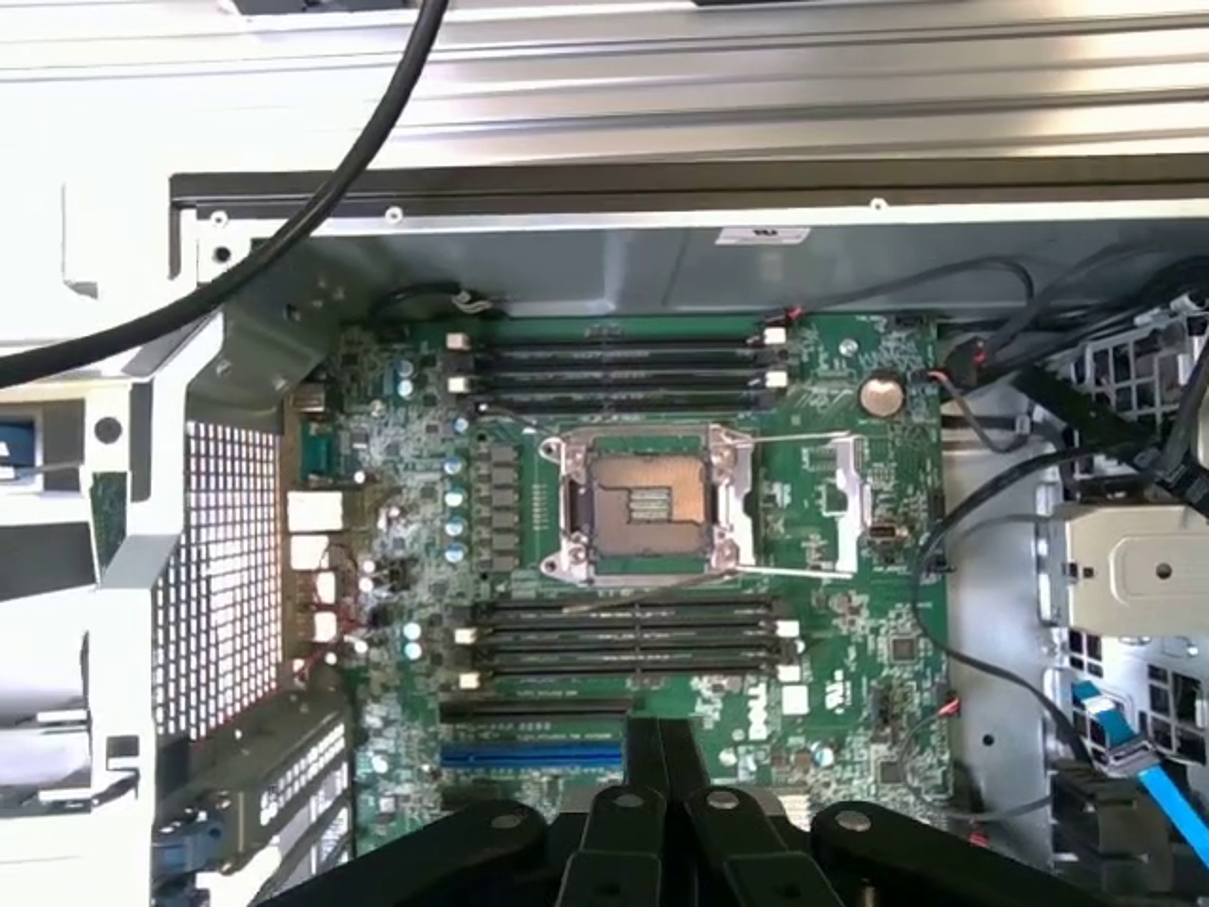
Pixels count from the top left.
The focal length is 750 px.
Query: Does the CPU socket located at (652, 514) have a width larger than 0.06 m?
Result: yep
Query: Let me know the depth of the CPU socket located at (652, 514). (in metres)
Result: 0.356 m
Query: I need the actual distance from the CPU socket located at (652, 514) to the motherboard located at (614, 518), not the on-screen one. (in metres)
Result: 0.018 m
